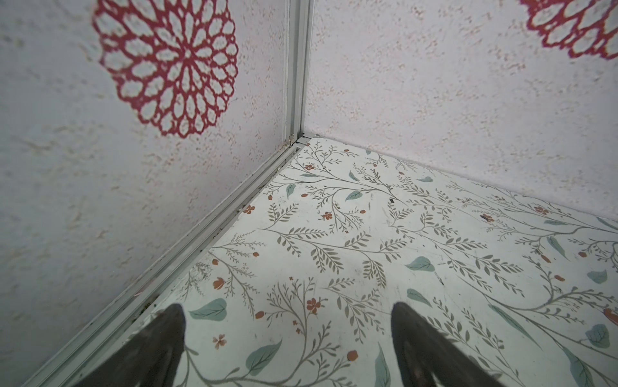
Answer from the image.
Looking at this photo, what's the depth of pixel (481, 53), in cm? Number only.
30.8

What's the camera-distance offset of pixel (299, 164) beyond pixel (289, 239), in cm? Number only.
11.7

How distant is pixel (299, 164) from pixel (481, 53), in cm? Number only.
30.1

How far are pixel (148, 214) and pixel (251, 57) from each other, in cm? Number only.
24.5

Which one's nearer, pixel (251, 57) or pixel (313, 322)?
pixel (313, 322)

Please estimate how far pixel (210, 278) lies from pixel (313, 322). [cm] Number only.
11.2

